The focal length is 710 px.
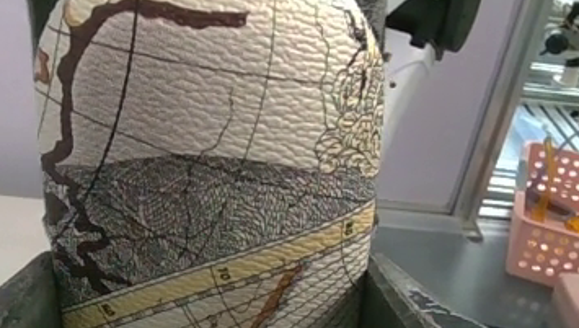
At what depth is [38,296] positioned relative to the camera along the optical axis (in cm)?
11.4

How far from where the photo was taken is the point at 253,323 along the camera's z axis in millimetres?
119

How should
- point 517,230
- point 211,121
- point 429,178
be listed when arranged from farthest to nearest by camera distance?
point 429,178 → point 517,230 → point 211,121

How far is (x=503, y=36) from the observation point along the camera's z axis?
820 millimetres

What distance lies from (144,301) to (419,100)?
0.764 metres

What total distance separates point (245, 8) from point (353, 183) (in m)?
0.035

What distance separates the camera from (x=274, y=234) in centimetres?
11.7

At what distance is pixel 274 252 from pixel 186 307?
1.8cm

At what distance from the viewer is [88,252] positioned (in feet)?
0.389

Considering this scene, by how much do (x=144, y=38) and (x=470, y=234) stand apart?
2.768ft

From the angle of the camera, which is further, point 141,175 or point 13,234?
point 13,234

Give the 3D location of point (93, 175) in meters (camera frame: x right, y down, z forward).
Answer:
(-0.033, 0.002, 0.114)

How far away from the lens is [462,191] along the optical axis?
0.912 meters

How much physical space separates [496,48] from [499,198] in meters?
0.240

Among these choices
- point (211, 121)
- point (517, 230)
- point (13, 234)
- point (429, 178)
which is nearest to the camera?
point (211, 121)

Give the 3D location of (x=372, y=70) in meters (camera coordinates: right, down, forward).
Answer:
(0.014, -0.016, 0.122)

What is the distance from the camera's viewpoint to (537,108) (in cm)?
130.1

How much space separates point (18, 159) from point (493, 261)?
59.8cm

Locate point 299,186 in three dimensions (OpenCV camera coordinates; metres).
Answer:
(0.001, 0.004, 0.116)

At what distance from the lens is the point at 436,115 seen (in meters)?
0.865

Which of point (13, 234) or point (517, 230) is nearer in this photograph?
point (13, 234)

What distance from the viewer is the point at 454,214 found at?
927mm

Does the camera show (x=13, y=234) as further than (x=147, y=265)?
Yes
